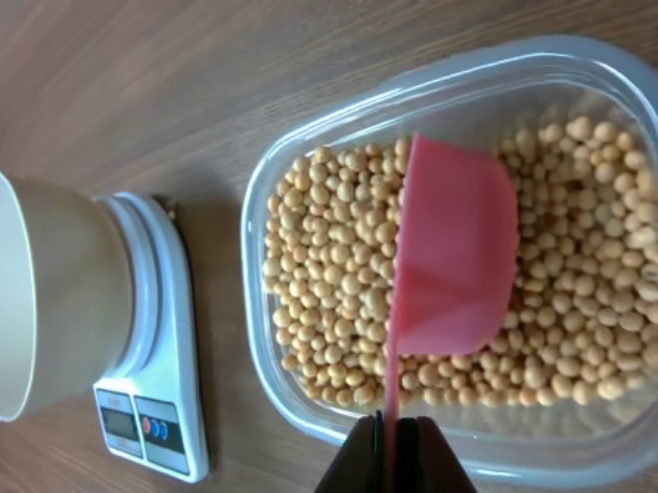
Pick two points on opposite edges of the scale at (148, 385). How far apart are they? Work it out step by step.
Physical size ≈ 21.6 cm
Edges: (127, 193), (155, 469)
Apparent size = sqrt((155 - 127)^2 + (469 - 193)^2) = 277 px
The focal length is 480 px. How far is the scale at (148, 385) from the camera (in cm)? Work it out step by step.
Distance from the camera = focal length * physical size / apparent size = 480 * 21.6 / 277 = 37.4 cm
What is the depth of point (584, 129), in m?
0.15
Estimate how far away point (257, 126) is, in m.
0.30
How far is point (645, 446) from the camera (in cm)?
11.0
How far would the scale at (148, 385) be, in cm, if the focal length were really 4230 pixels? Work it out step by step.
Distance from the camera = focal length * physical size / apparent size = 4230 * 21.6 / 277 = 329.8 cm
